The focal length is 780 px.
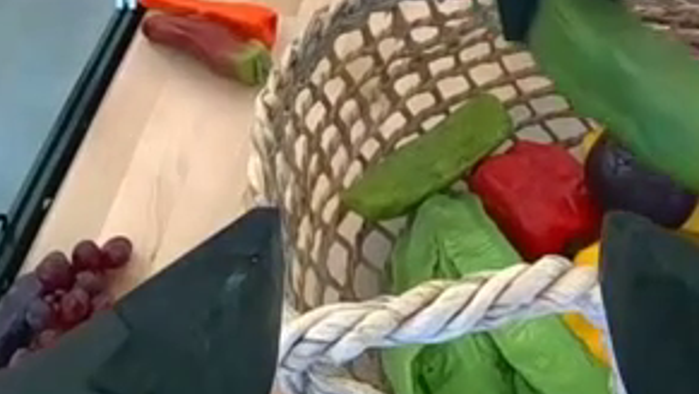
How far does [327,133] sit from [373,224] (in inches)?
3.03

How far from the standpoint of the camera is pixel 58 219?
1.822 feet

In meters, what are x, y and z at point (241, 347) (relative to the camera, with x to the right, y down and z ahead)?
(-0.012, 0.016, 0.086)

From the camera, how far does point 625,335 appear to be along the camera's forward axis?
0.10 meters

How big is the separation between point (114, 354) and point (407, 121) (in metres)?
0.42

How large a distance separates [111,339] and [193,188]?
49.8 centimetres

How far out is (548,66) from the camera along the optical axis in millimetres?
310

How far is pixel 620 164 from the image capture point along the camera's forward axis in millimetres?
411

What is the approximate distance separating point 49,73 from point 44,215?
4.601ft

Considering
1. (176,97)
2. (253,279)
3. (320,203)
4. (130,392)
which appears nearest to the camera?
(130,392)

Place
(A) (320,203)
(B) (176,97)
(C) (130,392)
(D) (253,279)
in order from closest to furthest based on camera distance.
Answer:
1. (C) (130,392)
2. (D) (253,279)
3. (A) (320,203)
4. (B) (176,97)

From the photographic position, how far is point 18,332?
0.47m

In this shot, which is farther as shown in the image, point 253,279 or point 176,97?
point 176,97

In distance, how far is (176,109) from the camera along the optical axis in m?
0.61

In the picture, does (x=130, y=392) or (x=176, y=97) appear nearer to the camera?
(x=130, y=392)

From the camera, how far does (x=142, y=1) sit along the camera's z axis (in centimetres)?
65.5

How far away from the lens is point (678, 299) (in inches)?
3.29

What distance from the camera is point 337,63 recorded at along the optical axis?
0.41 m

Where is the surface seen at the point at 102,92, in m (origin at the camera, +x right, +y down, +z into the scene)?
(-0.203, -0.087, 0.626)

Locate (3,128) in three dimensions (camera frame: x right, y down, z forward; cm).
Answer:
(-78.7, -15.8, 174.0)

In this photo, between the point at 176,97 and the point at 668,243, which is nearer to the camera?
the point at 668,243

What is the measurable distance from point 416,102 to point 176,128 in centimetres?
20.8

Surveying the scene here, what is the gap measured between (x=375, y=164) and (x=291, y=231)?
106mm
